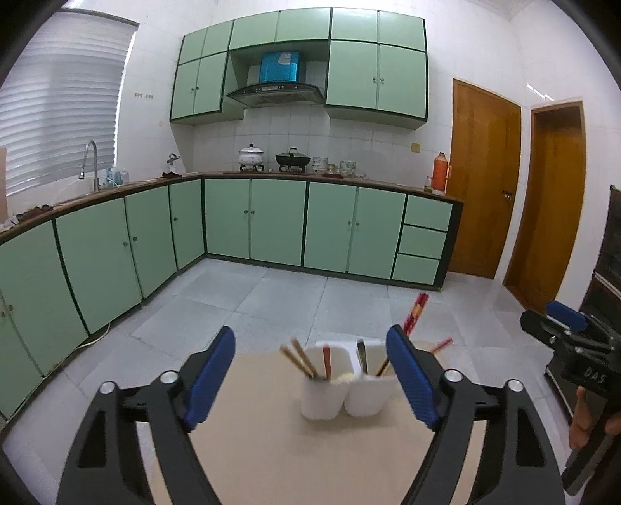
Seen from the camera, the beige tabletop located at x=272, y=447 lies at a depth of 28 centimetres.
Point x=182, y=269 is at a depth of 179 centimetres.
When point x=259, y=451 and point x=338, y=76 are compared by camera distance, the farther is point x=338, y=76.
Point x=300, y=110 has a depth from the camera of 191 centimetres.
